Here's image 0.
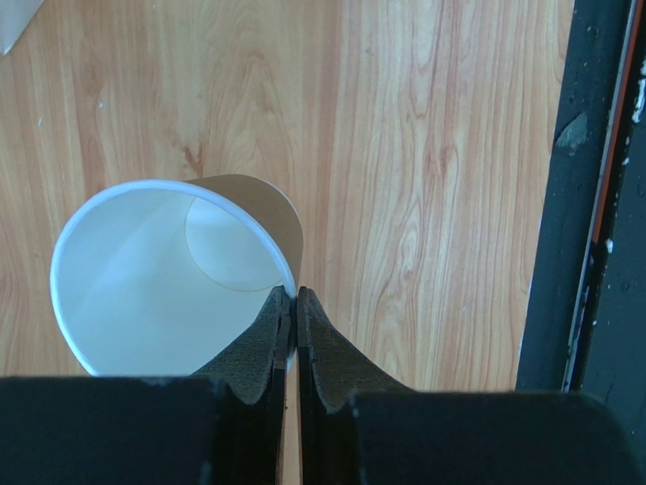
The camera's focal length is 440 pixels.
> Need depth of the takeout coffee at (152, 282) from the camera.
187 mm
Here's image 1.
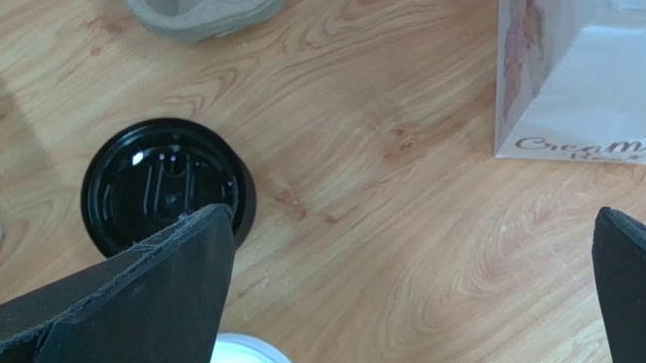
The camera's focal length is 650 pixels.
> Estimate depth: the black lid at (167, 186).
380 mm
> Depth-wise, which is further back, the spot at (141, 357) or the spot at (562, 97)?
The spot at (562, 97)
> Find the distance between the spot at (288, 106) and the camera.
463 mm
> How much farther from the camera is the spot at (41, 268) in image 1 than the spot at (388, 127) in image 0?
203 mm
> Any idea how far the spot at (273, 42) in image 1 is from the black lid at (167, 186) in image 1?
147 mm
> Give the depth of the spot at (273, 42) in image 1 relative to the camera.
471 mm
